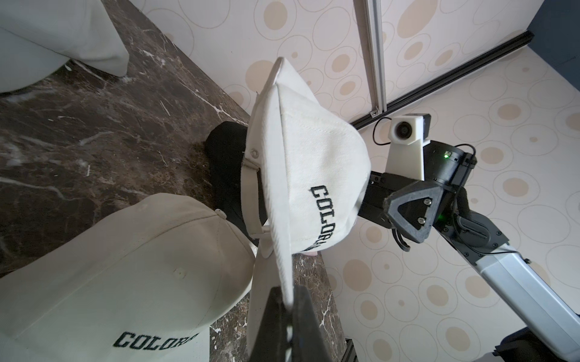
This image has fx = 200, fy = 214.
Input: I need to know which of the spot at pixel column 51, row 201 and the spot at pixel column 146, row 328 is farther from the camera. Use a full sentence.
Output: Between the spot at pixel column 51, row 201 and the spot at pixel column 146, row 328, the one lying at greater depth is the spot at pixel column 51, row 201.
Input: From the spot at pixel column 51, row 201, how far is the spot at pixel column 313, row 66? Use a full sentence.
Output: The spot at pixel column 313, row 66 lies at a distance from the spot at pixel column 51, row 201 of about 25.1 in.
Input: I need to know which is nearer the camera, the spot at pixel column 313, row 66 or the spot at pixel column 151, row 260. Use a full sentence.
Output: Depth-wise, of the spot at pixel column 313, row 66 and the spot at pixel column 151, row 260, the nearer is the spot at pixel column 151, row 260.
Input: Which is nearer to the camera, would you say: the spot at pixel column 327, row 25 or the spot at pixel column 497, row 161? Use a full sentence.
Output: Of the spot at pixel column 497, row 161 and the spot at pixel column 327, row 25, the one nearer the lens is the spot at pixel column 327, row 25.
